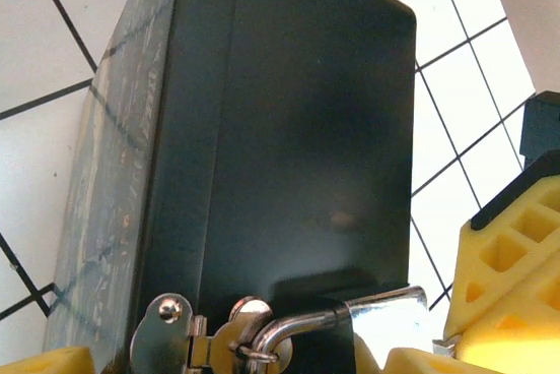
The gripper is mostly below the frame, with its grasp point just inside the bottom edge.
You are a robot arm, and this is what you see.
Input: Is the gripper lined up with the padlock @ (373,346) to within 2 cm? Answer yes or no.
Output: no
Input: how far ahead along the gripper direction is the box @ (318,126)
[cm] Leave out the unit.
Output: 4.1
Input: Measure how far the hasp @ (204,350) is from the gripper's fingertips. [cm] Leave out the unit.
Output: 1.3
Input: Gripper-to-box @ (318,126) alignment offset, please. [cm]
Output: right: 2.2; up: 4.7
